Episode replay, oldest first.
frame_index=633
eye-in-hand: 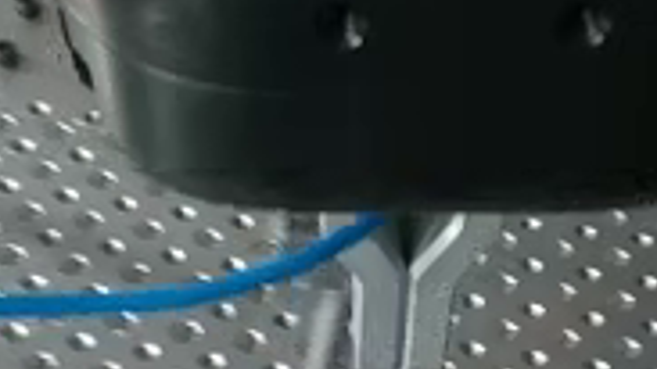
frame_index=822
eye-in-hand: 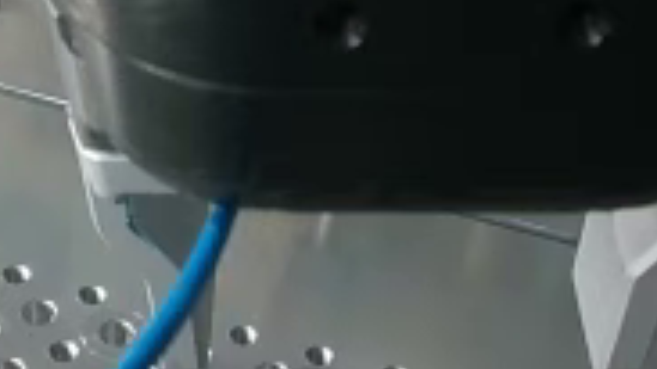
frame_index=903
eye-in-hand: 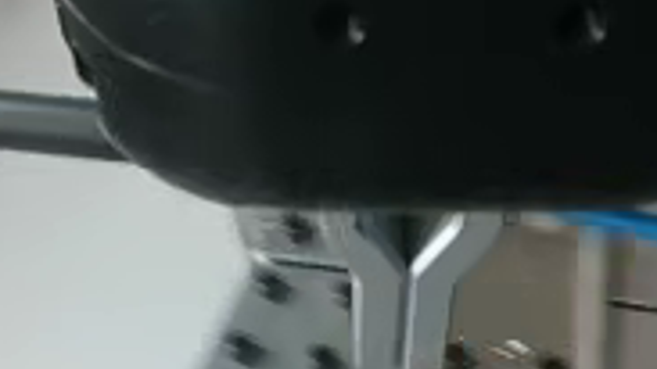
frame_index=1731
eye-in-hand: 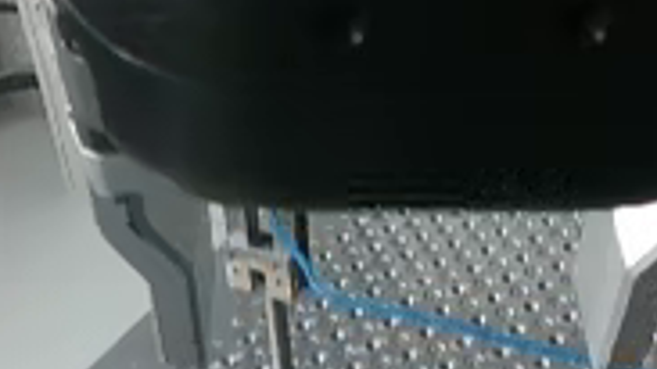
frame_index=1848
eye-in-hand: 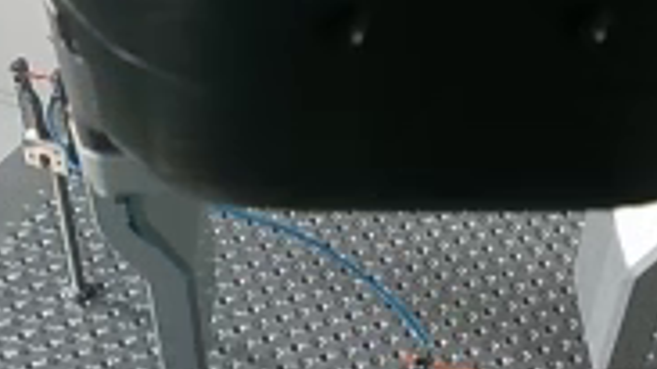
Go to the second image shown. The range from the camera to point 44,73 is thirty-four centimetres.
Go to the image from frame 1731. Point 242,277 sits forty-one centimetres from the camera.
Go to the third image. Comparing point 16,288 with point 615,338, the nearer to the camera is point 615,338.
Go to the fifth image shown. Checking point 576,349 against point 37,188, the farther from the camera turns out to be point 37,188.
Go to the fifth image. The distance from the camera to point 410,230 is seventy-six centimetres.
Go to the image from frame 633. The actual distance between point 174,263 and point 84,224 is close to three centimetres.
